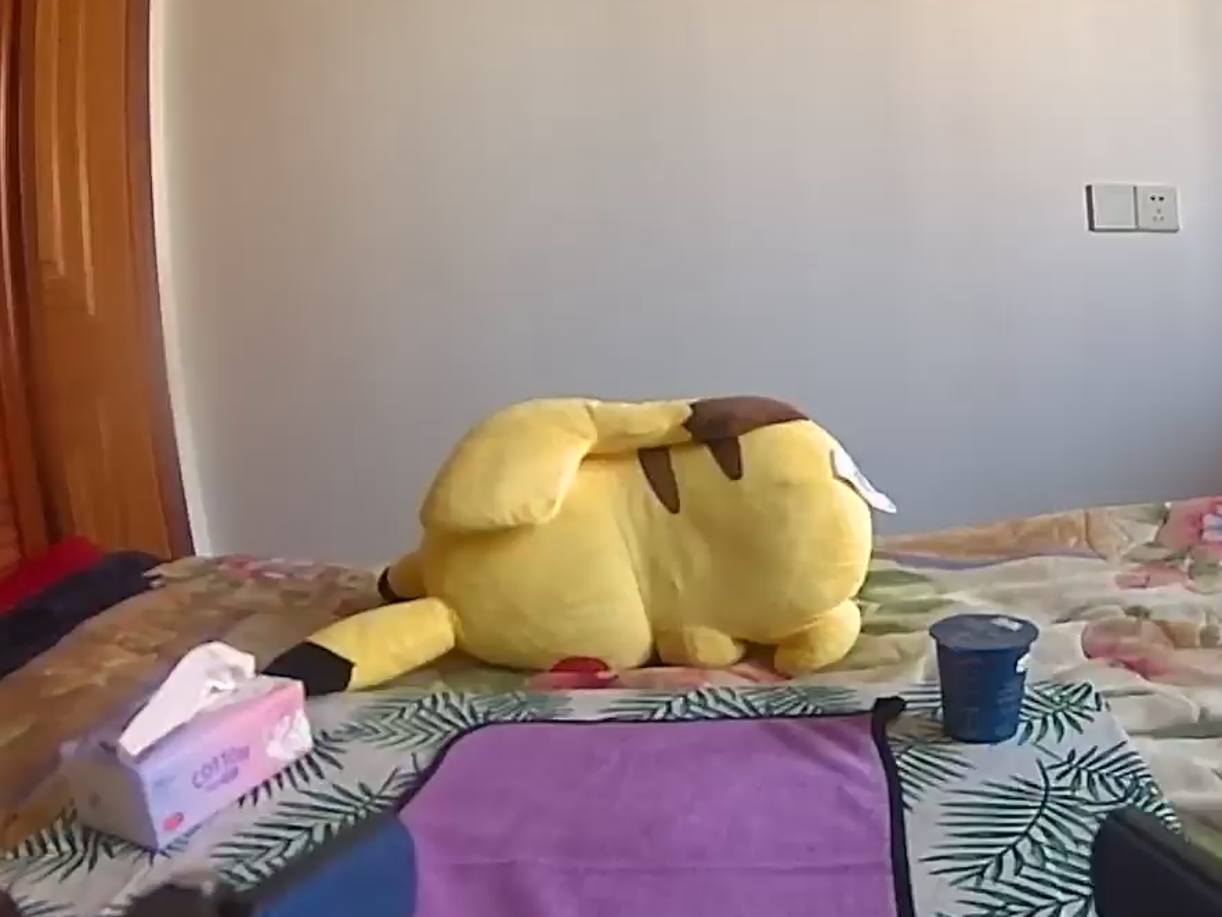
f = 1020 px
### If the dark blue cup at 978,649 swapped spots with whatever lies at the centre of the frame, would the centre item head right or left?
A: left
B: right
B

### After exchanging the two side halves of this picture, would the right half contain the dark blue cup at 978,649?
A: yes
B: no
B

